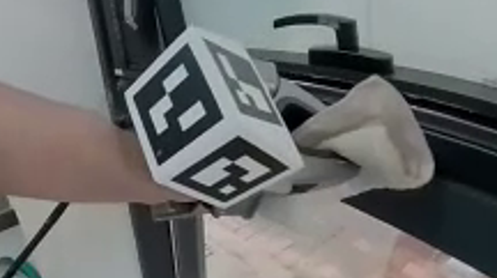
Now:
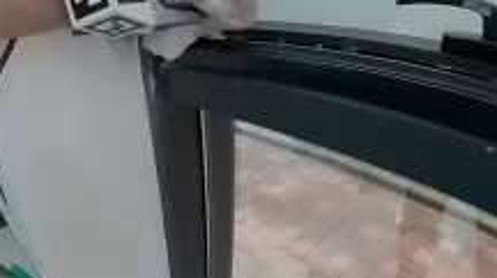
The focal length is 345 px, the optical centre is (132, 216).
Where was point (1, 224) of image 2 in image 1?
[14, 221]
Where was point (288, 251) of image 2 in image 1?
[277, 259]
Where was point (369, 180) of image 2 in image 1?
hidden
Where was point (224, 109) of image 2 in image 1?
hidden
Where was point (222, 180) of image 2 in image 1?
hidden
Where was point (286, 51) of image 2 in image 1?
hidden
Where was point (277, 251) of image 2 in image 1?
[266, 259]
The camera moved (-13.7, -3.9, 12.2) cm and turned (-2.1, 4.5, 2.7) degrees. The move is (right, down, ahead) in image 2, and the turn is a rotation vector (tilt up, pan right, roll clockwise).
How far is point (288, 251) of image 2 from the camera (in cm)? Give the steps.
Same point in image 1: (277, 259)
Lens distortion: too large to triangulate
Depth by eye ≈ 143.6 cm
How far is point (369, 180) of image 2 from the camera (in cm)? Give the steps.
Same point in image 1: hidden, so can't triangulate
Depth by eye ≈ 164.9 cm
